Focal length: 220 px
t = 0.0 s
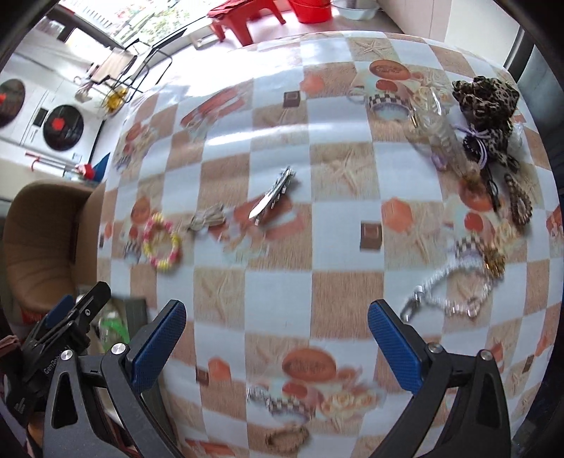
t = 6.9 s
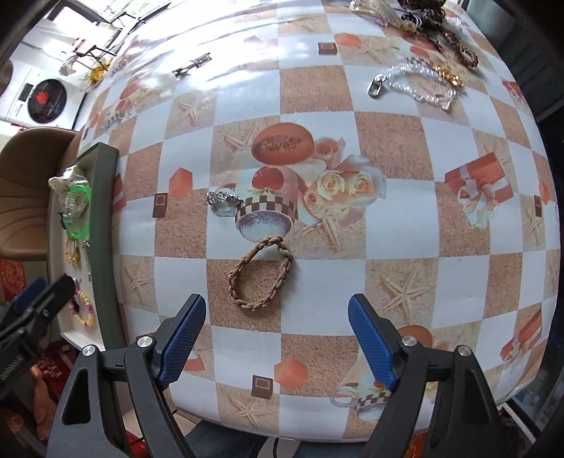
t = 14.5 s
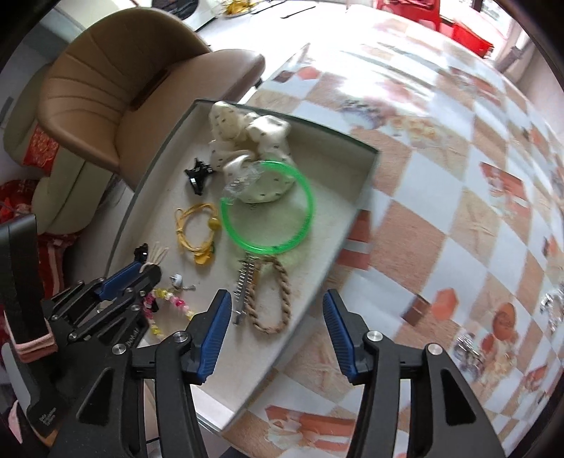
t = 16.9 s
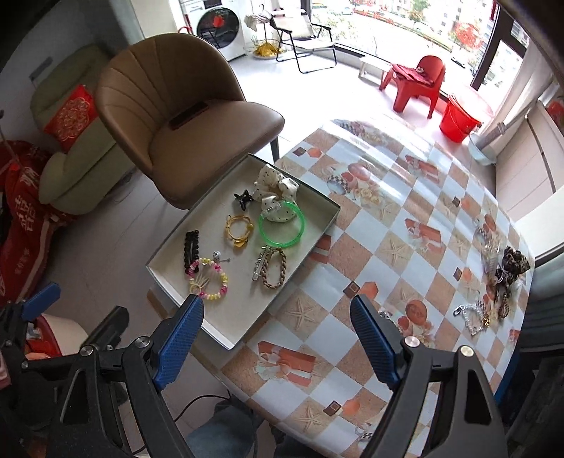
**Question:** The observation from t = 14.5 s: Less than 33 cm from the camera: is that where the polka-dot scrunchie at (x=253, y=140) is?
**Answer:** Yes

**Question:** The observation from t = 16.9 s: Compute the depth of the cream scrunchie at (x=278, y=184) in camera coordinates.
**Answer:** Roughly 38.1 cm

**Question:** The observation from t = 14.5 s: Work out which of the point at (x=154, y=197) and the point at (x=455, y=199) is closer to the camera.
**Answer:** The point at (x=455, y=199)

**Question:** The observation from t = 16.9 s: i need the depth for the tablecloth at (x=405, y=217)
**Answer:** Roughly 38.0 cm

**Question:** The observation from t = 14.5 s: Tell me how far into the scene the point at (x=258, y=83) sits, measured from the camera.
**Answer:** Roughly 49.1 cm

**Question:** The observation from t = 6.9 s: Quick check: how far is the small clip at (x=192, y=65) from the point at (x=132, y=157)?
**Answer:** Roughly 14.6 cm

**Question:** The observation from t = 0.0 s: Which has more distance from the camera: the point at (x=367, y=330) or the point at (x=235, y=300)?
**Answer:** The point at (x=235, y=300)

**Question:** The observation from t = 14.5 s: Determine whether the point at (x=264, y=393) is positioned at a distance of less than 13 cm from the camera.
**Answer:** No

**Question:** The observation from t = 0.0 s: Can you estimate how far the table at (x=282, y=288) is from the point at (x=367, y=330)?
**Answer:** Roughly 9.1 cm

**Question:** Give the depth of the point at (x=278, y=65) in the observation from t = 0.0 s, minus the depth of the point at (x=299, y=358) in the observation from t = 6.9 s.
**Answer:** 5.8 cm

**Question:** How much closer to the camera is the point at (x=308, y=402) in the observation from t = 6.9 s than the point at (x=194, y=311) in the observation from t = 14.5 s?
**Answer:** 4.0 cm

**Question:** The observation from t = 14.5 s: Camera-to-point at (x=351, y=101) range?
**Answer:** Roughly 19.8 cm

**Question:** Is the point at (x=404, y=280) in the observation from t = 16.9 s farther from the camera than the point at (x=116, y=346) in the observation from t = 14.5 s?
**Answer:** Yes

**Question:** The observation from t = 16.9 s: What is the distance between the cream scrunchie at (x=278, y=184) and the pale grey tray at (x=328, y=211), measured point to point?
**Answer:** Roughly 10.1 cm

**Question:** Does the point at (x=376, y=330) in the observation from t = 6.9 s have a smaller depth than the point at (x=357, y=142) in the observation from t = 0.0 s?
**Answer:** Yes

